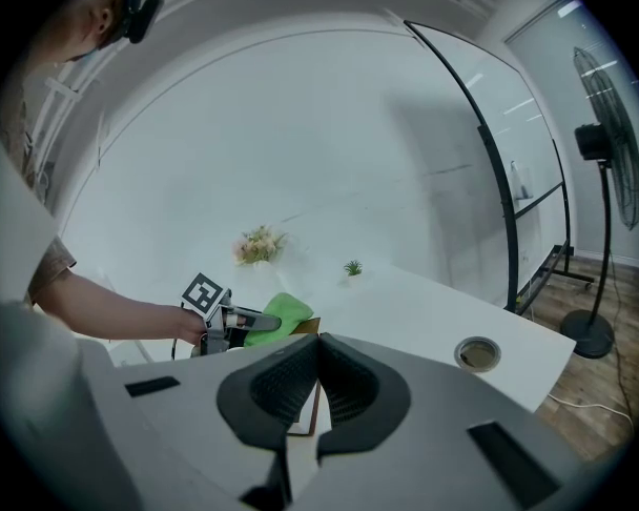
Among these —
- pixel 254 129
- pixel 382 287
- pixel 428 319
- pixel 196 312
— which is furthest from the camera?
pixel 254 129

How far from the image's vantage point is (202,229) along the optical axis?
0.576 meters

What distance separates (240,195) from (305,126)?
1.270 ft

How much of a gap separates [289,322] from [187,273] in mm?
599

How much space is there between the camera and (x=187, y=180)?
54.4cm

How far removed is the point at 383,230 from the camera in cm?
61.5

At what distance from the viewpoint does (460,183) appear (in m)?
0.605

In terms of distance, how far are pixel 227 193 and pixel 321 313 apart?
573mm

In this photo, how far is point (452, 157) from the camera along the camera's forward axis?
587mm

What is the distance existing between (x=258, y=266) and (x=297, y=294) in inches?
8.25

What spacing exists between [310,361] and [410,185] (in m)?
0.745

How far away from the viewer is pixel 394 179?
0.591m

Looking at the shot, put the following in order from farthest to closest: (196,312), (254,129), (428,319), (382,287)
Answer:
(254,129)
(382,287)
(428,319)
(196,312)

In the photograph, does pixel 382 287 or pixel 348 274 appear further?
pixel 348 274

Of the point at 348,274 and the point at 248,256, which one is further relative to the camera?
the point at 348,274

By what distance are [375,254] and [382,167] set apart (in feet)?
1.202

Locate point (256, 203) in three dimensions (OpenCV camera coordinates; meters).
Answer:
(-0.243, -0.201, 0.577)

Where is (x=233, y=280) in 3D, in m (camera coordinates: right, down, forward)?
(-0.355, 0.102, 0.609)

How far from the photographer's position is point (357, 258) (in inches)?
24.50

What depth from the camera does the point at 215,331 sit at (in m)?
0.223

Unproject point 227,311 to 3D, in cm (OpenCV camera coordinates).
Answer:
(-16.2, 9.9, 25.0)

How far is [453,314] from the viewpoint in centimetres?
23.6

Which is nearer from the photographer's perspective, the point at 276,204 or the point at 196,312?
the point at 196,312
